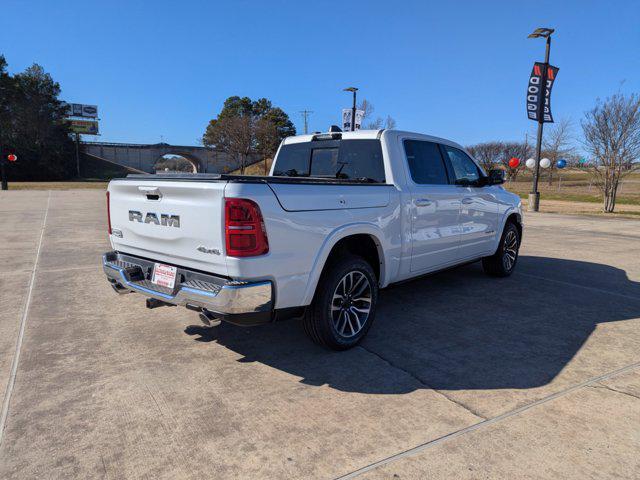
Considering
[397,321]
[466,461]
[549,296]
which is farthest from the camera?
[549,296]

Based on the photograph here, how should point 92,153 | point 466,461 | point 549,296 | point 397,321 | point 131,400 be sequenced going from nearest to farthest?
point 466,461
point 131,400
point 397,321
point 549,296
point 92,153

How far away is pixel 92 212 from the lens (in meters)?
15.4

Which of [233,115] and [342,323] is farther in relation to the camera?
[233,115]

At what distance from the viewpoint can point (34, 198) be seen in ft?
73.5

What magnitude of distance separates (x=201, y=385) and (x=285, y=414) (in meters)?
0.73

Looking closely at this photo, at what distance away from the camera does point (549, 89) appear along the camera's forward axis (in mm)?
19781

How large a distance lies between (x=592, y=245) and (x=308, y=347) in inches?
353

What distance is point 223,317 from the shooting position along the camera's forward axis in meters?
3.00

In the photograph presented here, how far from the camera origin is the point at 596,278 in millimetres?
6617

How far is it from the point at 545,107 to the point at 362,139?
18.8m

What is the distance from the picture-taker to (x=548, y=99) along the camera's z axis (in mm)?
19859

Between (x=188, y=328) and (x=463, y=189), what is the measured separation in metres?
3.43

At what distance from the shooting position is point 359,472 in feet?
7.42

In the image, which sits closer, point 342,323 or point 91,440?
point 91,440

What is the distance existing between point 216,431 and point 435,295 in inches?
141

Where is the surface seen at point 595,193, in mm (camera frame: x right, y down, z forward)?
(24426, -4123, 39188)

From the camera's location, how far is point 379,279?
13.7 feet

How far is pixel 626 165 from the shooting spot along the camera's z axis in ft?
66.0

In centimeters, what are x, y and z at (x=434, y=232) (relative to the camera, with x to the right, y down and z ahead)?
(122, -8, 470)

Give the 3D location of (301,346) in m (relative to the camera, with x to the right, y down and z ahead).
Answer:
(-0.16, 0.94, 3.89)

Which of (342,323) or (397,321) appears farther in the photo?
(397,321)

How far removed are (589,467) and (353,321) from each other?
1.95 m
